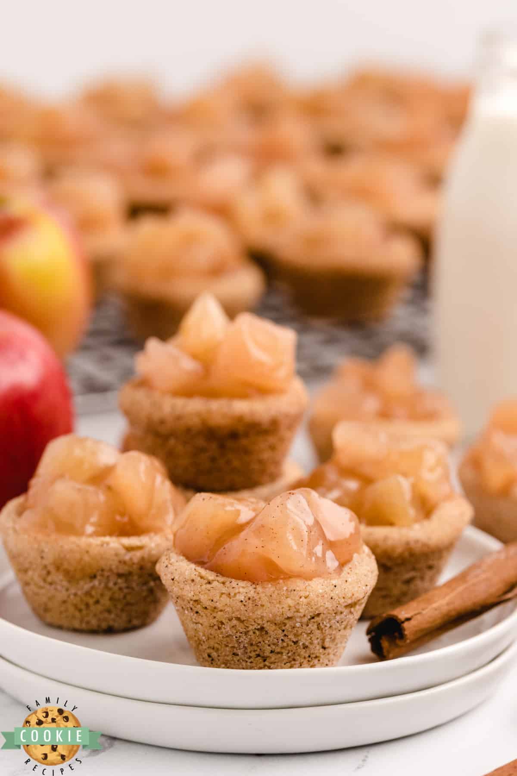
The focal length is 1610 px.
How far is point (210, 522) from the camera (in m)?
0.38
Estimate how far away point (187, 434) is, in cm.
45.1
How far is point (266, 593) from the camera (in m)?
0.37
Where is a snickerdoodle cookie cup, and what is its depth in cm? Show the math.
Pixel: (268, 580)
Endpoints: (160, 576), (374, 582)
Size in pixels = √((374 - 160)² + (582 - 576)²) = 214 px
Real size ≈ 5.0 cm
Depth = focal length × real size / size in pixels = 1610 × 5.0 / 214 = 37.6 cm
